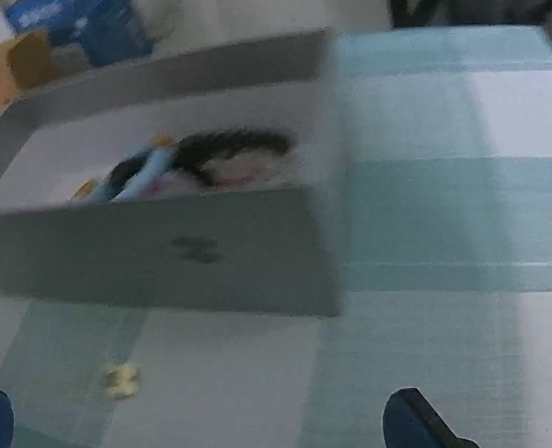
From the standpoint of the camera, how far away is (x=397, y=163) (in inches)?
7.78

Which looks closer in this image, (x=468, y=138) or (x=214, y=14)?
(x=468, y=138)

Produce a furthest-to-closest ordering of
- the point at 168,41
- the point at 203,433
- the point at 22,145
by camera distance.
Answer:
the point at 168,41 > the point at 22,145 > the point at 203,433

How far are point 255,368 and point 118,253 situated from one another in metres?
0.062

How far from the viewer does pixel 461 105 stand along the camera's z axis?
21.5 centimetres

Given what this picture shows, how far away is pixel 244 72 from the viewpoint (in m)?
0.185

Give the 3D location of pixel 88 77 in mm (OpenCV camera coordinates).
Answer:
(-91, -75, 199)

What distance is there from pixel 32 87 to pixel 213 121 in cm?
83.4

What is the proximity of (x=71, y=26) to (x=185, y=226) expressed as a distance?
1.176 m

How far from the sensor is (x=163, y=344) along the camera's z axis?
162 millimetres

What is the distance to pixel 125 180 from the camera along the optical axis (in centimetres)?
19.1

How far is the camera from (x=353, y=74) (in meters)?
0.256

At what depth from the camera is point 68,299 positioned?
0.598 feet

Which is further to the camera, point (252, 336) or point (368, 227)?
point (368, 227)

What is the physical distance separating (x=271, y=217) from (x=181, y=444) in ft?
0.270

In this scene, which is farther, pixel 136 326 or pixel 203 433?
pixel 136 326

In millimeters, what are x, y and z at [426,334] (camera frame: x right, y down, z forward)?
(52, 36, 143)

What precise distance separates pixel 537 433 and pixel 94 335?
17.3cm

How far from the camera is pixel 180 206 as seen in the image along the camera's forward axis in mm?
122

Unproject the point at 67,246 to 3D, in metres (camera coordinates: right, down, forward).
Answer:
(-0.075, 0.007, 0.147)

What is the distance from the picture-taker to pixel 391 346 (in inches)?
5.63

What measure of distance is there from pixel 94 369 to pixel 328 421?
9.5cm

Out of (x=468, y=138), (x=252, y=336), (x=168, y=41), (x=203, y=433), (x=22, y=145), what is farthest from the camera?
(x=168, y=41)
